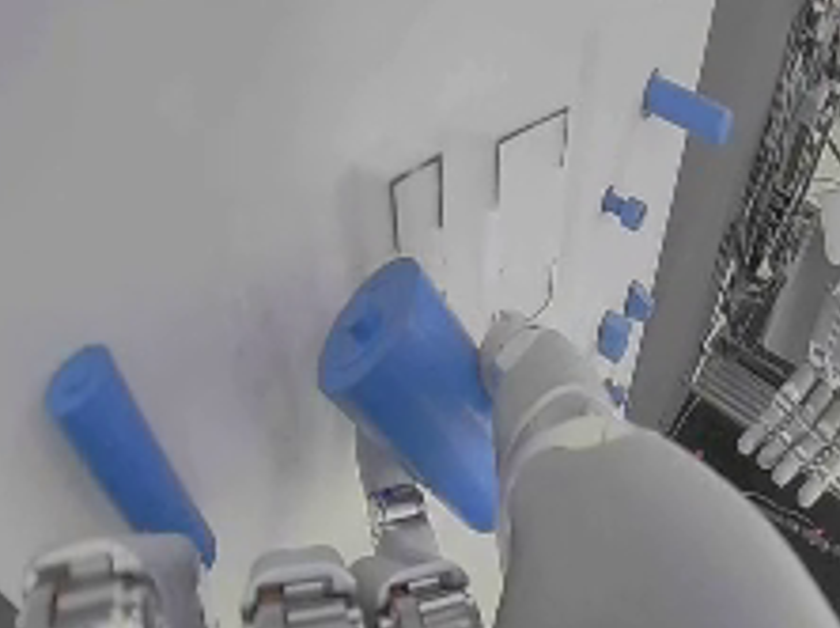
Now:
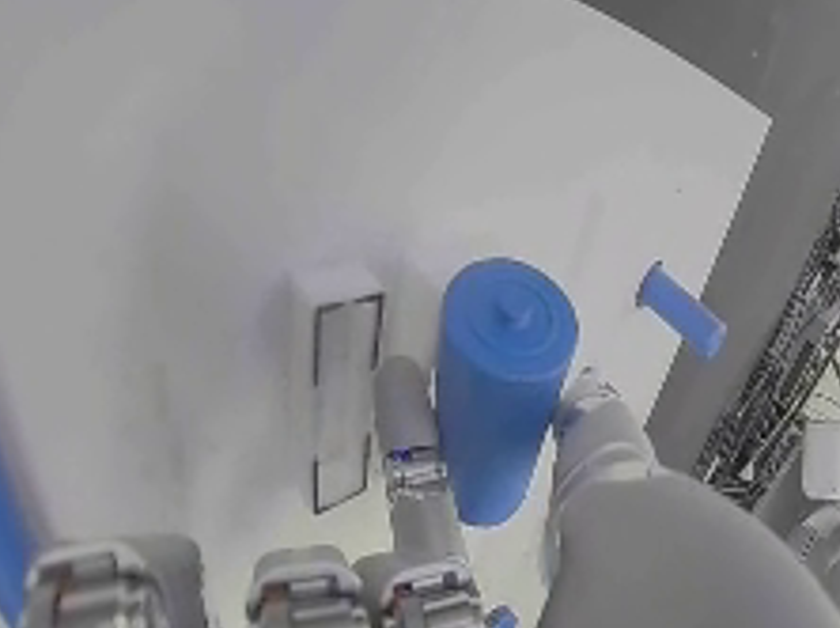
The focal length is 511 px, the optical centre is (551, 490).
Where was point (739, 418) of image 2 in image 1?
[747, 215]
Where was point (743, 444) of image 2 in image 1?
[754, 242]
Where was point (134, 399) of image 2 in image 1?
[240, 322]
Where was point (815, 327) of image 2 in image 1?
[806, 107]
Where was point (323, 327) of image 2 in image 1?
[397, 198]
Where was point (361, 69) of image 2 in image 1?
out of view
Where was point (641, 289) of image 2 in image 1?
[645, 99]
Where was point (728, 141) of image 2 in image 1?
out of view
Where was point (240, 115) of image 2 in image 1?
[293, 30]
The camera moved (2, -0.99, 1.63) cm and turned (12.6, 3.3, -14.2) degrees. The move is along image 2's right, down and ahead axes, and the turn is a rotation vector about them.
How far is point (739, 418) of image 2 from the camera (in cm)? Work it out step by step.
Same point in image 1: (747, 215)
Lens distortion: too large to triangulate
Depth ≈ 73.9 cm
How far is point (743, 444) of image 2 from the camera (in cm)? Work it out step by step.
Same point in image 1: (754, 242)
Lens distortion: too large to triangulate
Depth ≈ 80.0 cm
